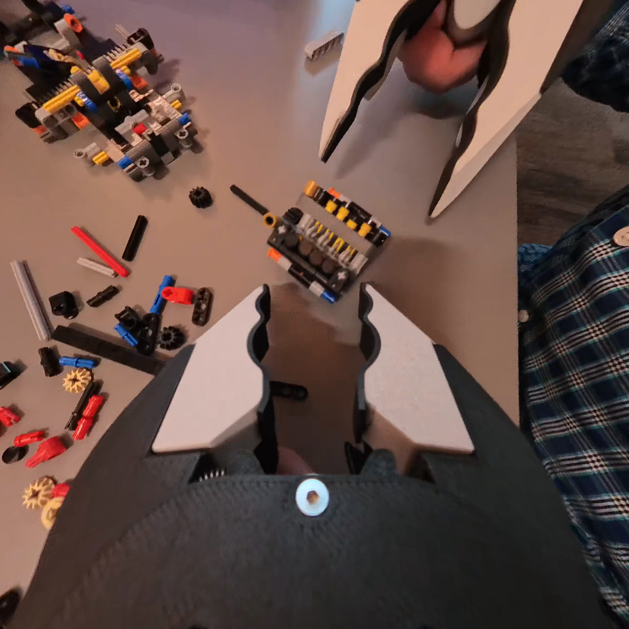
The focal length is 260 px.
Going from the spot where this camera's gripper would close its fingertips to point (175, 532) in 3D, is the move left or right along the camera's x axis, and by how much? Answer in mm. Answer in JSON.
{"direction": "left", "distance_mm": 24}

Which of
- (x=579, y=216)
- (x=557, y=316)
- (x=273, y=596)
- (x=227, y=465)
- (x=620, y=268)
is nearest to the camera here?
(x=273, y=596)

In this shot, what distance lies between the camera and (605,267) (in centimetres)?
14.7

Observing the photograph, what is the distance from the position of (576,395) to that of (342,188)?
0.192m

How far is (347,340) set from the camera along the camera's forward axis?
0.157 meters

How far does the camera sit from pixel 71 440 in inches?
5.28

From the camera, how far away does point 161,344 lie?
143 mm

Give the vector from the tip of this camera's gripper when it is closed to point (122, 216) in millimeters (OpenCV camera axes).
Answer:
(-125, -48, 20)

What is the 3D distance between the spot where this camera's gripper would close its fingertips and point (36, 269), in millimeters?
167

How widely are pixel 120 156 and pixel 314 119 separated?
13.9 cm

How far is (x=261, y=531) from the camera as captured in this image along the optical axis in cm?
4.5

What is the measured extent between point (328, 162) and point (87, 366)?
19.8 centimetres

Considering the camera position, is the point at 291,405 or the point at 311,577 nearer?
the point at 311,577

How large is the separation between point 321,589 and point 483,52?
236 mm

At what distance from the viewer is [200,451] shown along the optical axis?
61 mm

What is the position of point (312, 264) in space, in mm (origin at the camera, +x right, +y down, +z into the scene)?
(-1, -27, 145)

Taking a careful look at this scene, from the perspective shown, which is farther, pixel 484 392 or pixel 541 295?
pixel 541 295

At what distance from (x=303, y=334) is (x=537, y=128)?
5.822 feet

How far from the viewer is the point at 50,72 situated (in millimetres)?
188

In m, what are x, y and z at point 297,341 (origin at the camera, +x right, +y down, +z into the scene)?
(-0.010, 0.016, 0.155)

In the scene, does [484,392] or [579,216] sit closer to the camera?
[484,392]

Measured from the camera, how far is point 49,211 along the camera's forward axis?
0.555ft

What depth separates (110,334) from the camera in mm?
150

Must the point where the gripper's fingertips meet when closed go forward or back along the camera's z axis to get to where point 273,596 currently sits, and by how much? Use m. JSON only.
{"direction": "back", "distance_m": 0.113}

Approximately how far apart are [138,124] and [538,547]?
0.887 feet

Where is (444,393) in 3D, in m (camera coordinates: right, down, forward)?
(0.036, 0.022, 0.074)

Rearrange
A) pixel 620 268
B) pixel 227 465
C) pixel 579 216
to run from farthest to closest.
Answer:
pixel 579 216 → pixel 620 268 → pixel 227 465
